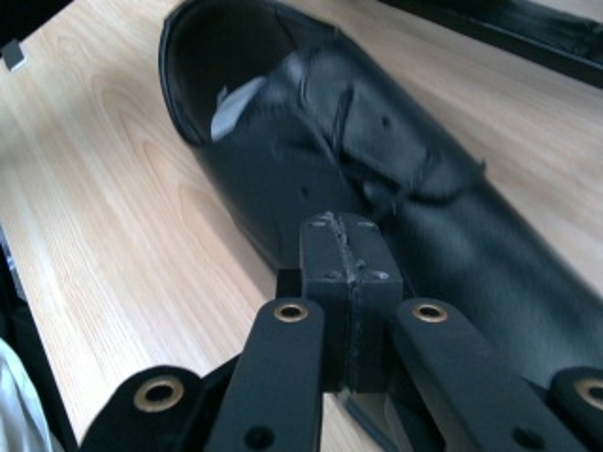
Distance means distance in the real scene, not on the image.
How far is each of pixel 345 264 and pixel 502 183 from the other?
0.523ft

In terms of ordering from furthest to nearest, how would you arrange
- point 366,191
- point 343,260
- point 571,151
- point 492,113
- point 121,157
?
point 121,157 > point 492,113 > point 571,151 > point 366,191 > point 343,260

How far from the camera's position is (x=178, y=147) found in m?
0.290

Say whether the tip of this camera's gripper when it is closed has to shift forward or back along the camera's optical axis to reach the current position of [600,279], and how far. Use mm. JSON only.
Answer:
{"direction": "forward", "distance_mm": 62}

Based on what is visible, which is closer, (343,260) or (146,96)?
(343,260)

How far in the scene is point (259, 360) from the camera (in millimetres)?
60

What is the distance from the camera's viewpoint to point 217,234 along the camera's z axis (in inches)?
9.71

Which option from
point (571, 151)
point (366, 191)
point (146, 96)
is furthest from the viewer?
point (146, 96)

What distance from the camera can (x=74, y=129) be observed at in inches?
13.32

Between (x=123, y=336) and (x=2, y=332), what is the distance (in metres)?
0.126

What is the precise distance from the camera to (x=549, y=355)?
89 mm

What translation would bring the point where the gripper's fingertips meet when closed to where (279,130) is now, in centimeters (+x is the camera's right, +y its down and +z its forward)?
(-1.5, -3.4, 0.7)

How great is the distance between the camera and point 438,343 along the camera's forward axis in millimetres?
64

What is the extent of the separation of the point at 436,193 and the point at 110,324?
0.215 meters

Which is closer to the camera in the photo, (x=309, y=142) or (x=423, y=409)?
(x=423, y=409)

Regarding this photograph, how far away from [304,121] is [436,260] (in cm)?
5.1

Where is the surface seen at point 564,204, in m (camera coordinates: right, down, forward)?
(0.125, -0.010, 0.193)

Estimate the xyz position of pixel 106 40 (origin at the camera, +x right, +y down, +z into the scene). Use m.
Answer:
(-0.185, -0.176, 0.386)

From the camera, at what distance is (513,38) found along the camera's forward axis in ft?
0.763

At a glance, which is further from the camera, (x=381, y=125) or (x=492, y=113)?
(x=492, y=113)

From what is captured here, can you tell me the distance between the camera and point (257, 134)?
12.6cm

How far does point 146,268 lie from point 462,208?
0.207 meters

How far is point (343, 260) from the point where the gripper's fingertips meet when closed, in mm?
30

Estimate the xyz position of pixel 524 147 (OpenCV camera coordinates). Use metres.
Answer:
(0.116, -0.041, 0.212)

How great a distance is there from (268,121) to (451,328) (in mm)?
80

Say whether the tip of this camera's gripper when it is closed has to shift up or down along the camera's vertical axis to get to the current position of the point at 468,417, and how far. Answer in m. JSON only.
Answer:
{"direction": "down", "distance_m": 0.017}

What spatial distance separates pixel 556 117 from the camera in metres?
0.213
